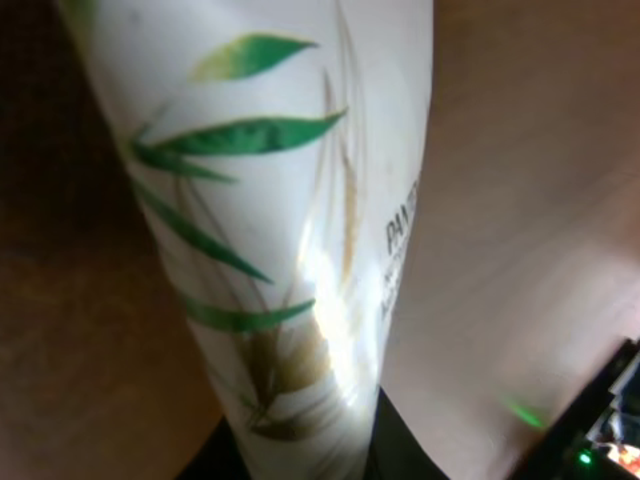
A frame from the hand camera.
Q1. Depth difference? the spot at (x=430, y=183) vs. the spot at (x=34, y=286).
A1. around 6.8 cm

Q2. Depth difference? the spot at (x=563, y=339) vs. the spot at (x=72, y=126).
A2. around 27.2 cm

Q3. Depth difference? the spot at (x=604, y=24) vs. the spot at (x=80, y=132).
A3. around 10.9 cm

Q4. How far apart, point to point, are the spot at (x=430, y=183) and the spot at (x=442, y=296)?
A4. around 5.8 cm

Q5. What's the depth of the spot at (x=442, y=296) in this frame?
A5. around 18.3 cm

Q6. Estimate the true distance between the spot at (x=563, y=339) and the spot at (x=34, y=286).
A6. around 36.8 cm

